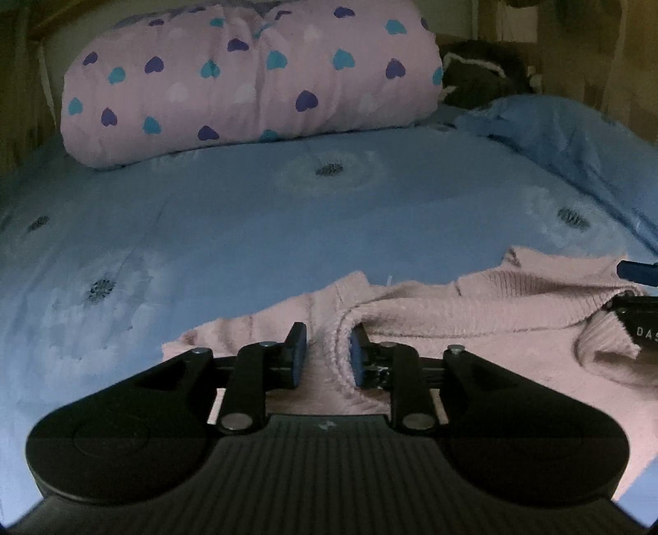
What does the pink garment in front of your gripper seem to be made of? Ribbed knit fabric
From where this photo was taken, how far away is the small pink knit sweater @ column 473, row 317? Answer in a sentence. The small pink knit sweater @ column 473, row 317 has a depth from the camera of 17.1 cm.
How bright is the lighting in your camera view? Fairly dim
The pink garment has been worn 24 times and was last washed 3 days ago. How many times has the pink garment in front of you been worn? The pink garment has been worn 24 times.
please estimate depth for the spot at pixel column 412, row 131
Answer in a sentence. The distance between the lens and the spot at pixel column 412, row 131 is 59.4 cm.
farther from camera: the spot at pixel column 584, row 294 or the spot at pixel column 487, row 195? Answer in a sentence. Of the spot at pixel column 584, row 294 and the spot at pixel column 487, row 195, the one with the larger depth is the spot at pixel column 487, row 195.
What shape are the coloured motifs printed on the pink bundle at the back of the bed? They are heart-shaped.
